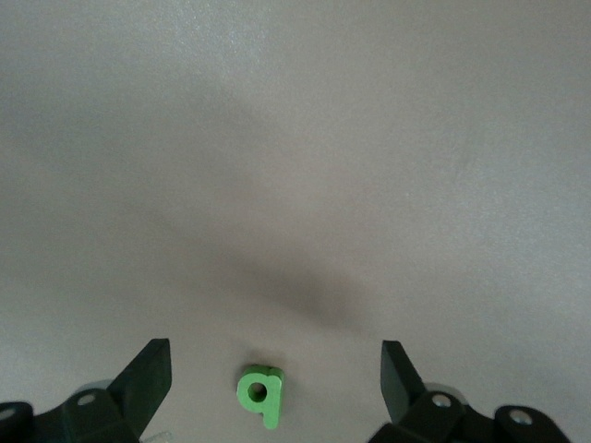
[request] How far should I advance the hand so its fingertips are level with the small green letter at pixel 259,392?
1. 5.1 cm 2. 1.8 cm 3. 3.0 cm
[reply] 3
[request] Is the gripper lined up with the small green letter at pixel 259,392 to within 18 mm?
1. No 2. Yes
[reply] 1
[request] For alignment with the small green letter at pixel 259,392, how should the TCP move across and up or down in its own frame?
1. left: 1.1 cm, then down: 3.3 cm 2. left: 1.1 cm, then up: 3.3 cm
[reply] 1
